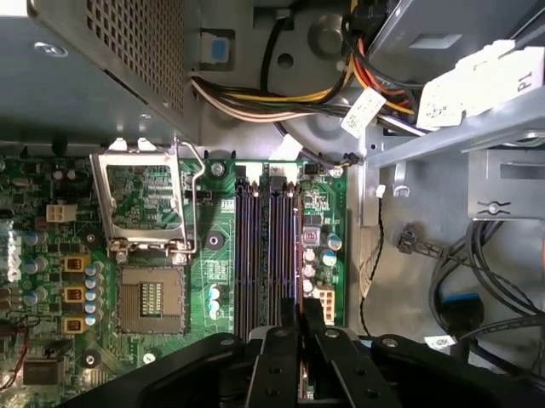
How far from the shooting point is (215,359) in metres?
0.10

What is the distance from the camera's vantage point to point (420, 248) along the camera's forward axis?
215 millimetres

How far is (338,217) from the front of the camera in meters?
0.21

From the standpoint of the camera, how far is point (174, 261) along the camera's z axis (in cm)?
20.4

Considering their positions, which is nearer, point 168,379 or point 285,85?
point 168,379

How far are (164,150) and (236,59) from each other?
7.9cm

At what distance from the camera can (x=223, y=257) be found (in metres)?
0.21

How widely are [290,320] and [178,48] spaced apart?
13.7cm

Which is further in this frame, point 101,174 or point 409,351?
point 101,174

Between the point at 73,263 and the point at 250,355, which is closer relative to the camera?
the point at 250,355

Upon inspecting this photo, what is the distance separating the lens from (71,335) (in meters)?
0.20

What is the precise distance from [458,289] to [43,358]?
26.8 cm

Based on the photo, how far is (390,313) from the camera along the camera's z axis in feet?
0.73

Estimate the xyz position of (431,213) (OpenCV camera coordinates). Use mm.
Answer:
(106, 4, 225)

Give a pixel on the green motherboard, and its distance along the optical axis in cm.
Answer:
(213,255), 20.6 cm

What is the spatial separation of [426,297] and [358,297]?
0.05 m

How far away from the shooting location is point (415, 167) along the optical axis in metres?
0.22

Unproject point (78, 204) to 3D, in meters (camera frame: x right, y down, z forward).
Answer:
(-0.118, -0.002, 0.203)

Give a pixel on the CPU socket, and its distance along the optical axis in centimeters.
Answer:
[151,298], 20.5 centimeters

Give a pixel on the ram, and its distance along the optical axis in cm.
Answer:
[297,242], 19.7 cm
